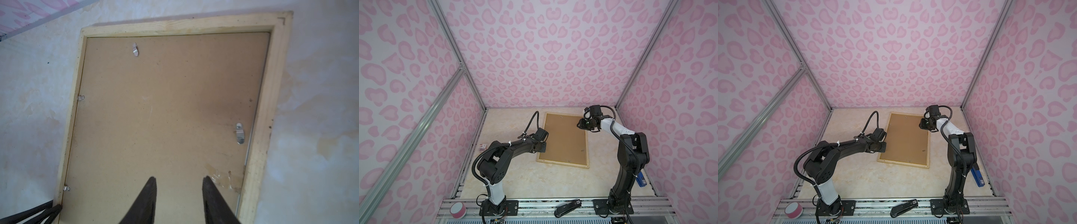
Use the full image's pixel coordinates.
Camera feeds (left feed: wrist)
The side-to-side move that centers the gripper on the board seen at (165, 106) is 1.8 cm to the left.
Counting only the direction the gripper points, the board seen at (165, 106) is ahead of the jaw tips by 11.3 cm.
